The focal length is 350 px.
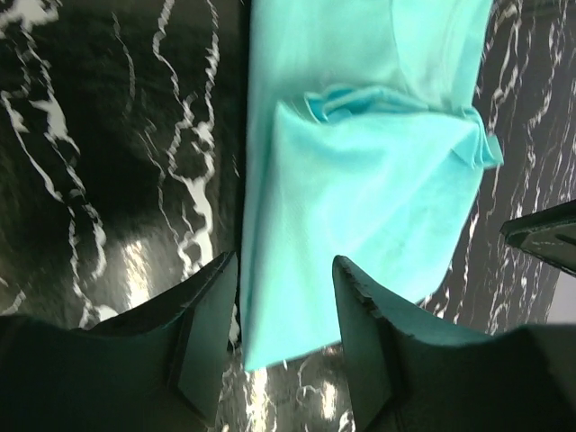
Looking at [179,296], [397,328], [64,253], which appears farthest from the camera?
[64,253]

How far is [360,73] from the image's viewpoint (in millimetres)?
208

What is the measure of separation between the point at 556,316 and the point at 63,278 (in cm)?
87.8

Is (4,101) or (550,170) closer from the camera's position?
(4,101)

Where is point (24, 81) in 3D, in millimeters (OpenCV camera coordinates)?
(-102, -53, 133)

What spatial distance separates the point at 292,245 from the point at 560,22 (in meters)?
0.434

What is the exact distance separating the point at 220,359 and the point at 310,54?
0.526 ft

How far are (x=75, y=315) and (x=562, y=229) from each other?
1.142 ft

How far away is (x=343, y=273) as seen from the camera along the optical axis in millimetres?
125

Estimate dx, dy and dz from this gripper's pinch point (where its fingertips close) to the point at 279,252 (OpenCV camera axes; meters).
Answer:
(-0.004, -0.001, 0.050)

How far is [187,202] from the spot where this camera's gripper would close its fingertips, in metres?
0.069

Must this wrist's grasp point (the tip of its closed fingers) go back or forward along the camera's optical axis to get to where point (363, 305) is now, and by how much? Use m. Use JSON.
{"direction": "back", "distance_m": 0.057}

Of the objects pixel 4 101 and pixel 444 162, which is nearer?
pixel 4 101

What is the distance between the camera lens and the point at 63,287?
0.521 feet

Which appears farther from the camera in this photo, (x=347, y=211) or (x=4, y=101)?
(x=347, y=211)

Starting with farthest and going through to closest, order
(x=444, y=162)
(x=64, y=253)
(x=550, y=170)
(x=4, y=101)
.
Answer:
(x=550, y=170) → (x=444, y=162) → (x=64, y=253) → (x=4, y=101)

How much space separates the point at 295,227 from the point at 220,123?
70 millimetres

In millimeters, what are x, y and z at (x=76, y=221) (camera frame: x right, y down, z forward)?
(-95, 1, 155)

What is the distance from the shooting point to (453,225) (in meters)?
0.303

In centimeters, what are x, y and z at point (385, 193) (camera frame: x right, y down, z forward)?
(6.3, -1.7, 23.1)

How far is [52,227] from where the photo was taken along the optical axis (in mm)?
150

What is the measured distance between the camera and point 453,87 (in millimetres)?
261

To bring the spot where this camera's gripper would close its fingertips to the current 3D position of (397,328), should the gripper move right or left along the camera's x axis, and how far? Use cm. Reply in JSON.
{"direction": "right", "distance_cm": 2.5}

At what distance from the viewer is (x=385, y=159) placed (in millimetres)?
221

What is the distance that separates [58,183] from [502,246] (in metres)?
0.491

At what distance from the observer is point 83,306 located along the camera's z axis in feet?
0.544

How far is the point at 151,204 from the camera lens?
0.569 feet
